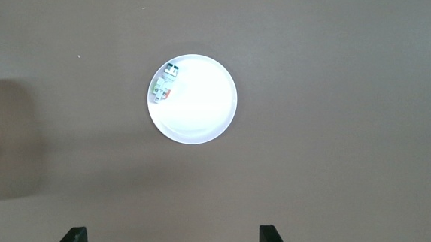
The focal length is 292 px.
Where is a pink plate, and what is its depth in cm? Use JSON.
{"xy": [197, 106], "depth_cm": 61.3}
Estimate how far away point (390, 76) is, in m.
0.615
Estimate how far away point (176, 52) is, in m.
0.604
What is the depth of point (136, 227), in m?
0.648
